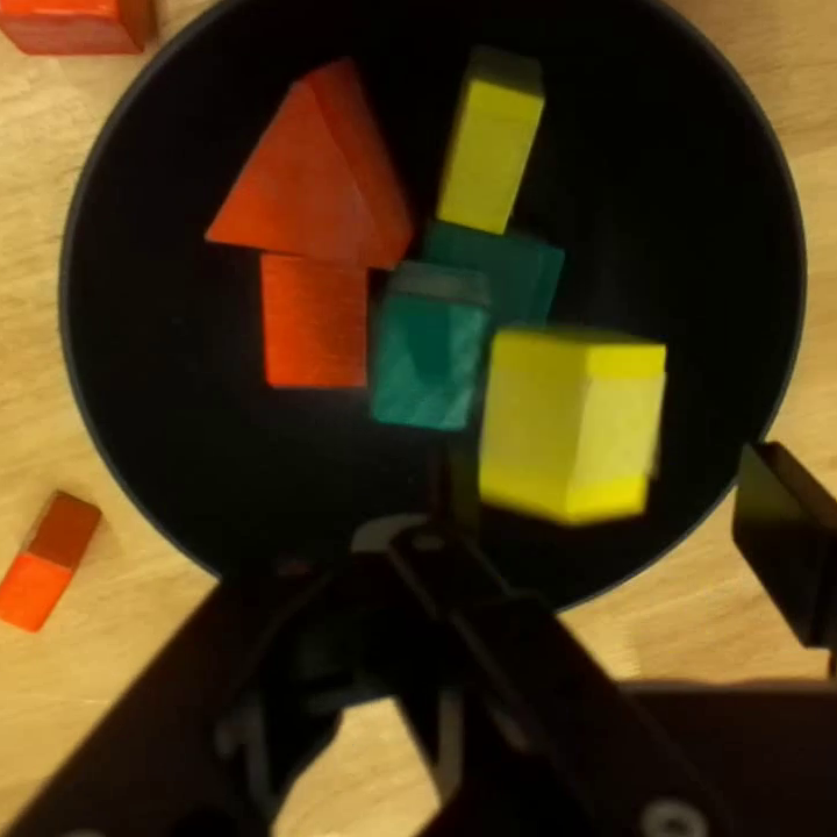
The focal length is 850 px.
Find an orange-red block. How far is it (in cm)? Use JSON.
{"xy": [316, 201], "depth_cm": 19.8}
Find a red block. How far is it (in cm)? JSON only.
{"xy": [310, 288], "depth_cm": 21.2}
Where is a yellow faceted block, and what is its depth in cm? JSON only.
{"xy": [496, 114], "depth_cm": 20.1}
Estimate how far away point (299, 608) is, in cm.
10.6
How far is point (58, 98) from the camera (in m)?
0.223
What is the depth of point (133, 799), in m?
0.078
